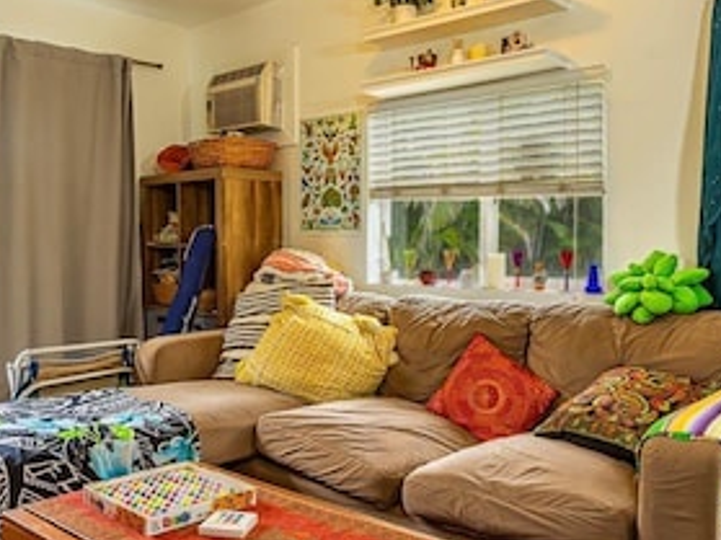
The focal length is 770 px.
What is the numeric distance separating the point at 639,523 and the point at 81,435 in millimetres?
1686

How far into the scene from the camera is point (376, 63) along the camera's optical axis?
12.4 ft

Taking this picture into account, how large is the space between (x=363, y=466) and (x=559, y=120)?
163cm

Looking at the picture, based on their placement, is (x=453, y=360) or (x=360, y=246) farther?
(x=360, y=246)

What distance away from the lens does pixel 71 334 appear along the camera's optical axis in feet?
13.4

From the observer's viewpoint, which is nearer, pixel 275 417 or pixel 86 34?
pixel 275 417

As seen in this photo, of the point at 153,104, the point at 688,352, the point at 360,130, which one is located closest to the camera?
the point at 688,352

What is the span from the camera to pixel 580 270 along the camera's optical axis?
10.2 ft

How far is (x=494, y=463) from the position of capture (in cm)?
217

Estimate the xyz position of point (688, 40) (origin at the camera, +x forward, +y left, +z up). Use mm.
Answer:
(2788, -1163, 815)

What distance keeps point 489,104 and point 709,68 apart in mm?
929

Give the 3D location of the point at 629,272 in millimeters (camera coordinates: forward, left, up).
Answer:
(2752, -945, -11)

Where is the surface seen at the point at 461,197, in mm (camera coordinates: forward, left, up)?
(3484, -449, 322)

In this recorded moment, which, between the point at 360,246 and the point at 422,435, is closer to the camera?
the point at 422,435

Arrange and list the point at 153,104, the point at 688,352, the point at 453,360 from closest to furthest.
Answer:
the point at 688,352, the point at 453,360, the point at 153,104

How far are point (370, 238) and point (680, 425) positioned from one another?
85.5 inches

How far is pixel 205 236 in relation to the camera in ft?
13.1

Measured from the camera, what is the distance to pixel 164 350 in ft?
11.3

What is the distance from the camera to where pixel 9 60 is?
12.6ft

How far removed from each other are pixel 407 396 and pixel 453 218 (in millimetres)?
900

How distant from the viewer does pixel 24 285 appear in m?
3.86

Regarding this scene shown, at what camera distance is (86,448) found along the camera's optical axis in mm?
2448

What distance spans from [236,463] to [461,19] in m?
1.96
